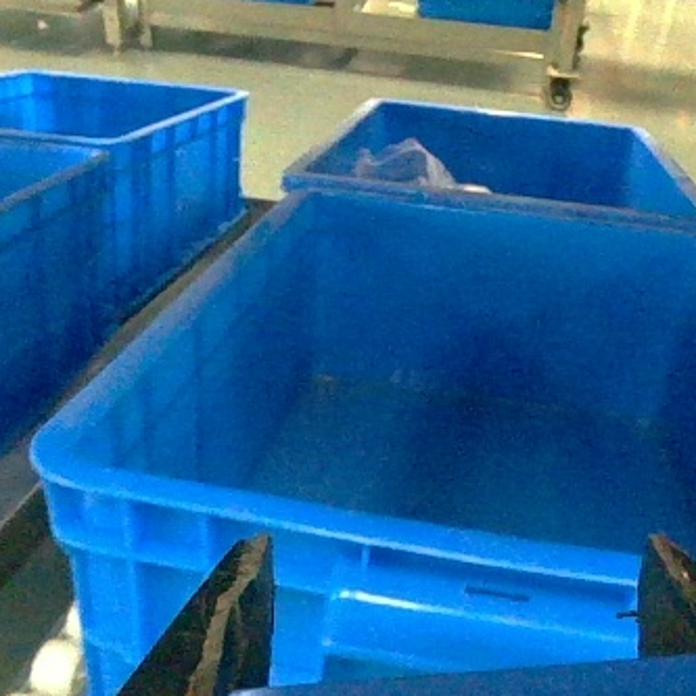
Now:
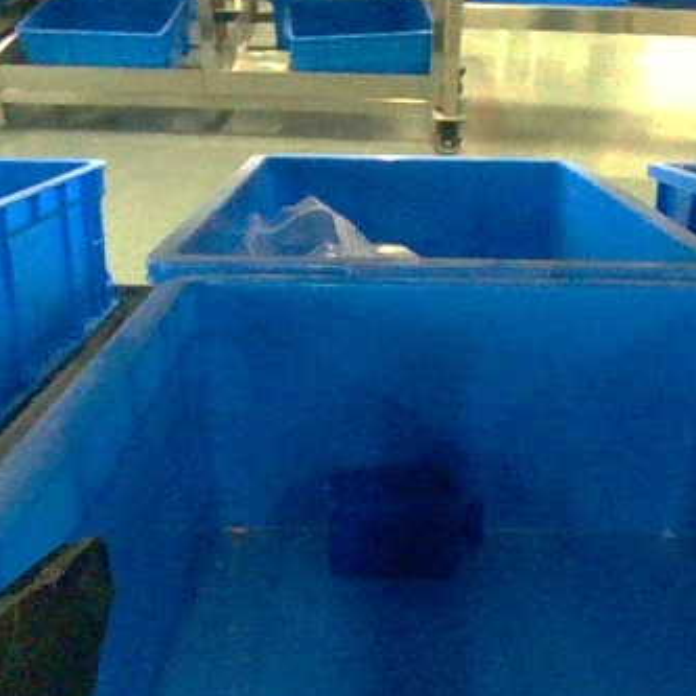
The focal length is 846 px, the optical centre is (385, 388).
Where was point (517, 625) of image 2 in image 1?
[514, 462]
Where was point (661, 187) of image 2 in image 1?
out of view
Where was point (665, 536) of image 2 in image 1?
[640, 423]
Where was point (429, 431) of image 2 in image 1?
[472, 322]
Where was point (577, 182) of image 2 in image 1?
[639, 148]
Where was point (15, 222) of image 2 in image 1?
[180, 137]
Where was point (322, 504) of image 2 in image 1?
[388, 368]
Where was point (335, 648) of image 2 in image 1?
[383, 458]
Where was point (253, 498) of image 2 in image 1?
[339, 357]
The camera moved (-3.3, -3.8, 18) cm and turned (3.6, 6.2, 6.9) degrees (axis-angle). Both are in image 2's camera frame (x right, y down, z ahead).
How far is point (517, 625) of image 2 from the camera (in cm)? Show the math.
Same point in image 1: (514, 462)
Lens distortion: small
Without the rotation = (514, 462) rotated by (-3.6, -6.2, -6.9) degrees = (433, 504)
Parallax in y = 504 - 625 = -121 px
Pixels from centre = 504 - 388 = 116 px
Depth = (focal length * move down - pixels from centre * move ahead) / parallax = (846 * (-3.8) - 116 * 18) / (-121) = (-3214.8 - 2088) / (-121) = -5302.8 / (-121) = 43.8 cm
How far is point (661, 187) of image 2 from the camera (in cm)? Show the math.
Same point in image 1: out of view, so can't triangulate
Estimated depth ≈ 90.4 cm
